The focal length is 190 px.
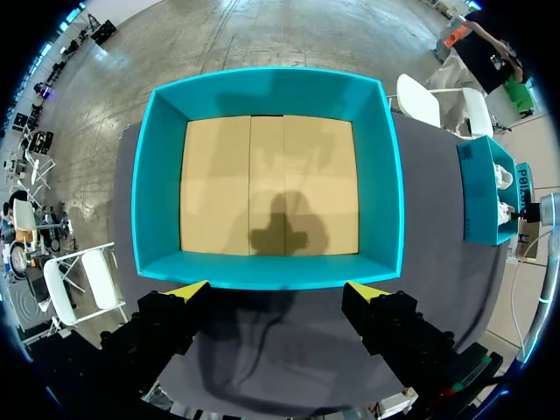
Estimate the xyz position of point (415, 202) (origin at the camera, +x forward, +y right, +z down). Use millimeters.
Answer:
(344, 318, -28)

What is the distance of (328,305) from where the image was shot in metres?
0.343

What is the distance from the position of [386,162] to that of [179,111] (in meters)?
0.381

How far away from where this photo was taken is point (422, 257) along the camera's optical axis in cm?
34.5

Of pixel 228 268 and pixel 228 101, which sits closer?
pixel 228 268

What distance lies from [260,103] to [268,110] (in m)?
0.028

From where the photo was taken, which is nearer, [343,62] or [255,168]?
[255,168]

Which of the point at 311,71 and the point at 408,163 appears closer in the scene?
the point at 311,71

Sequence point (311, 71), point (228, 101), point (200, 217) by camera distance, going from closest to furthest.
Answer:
point (311, 71), point (228, 101), point (200, 217)

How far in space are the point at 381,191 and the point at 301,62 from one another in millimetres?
1520

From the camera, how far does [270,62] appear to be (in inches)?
44.97

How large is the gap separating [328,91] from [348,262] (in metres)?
0.285

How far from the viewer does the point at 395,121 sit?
13.61 inches

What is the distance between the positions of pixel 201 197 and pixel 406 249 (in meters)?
0.456

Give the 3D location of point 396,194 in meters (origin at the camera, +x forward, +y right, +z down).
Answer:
(0.210, 0.159, -0.026)

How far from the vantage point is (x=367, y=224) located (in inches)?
11.96

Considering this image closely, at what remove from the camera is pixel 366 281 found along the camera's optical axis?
0.665ft

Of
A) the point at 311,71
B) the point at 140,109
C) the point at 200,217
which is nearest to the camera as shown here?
the point at 311,71

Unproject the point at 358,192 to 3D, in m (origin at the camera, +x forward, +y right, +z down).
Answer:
(0.338, 0.157, -0.042)

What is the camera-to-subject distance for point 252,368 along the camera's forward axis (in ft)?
1.121

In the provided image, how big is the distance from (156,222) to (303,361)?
44.1cm

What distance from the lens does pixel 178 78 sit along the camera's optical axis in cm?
113.1

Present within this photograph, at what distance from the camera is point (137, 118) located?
1126 mm
